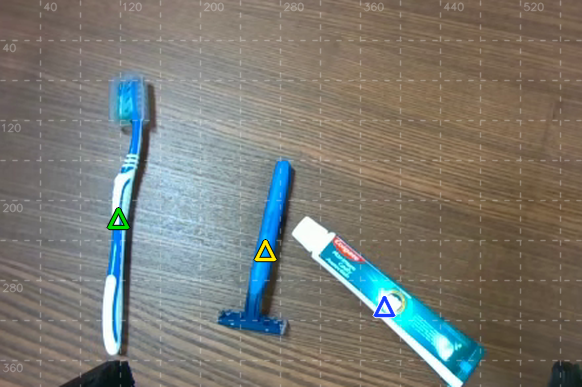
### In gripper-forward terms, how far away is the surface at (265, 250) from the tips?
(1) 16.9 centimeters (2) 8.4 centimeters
(1) 16.9 centimeters

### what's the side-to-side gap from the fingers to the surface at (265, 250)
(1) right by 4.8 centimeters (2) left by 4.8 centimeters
(2) left by 4.8 centimeters

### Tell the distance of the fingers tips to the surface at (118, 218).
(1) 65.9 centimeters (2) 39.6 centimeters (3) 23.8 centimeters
(3) 23.8 centimeters

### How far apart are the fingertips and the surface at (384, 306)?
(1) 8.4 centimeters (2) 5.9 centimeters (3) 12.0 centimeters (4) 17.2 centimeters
(4) 17.2 centimeters

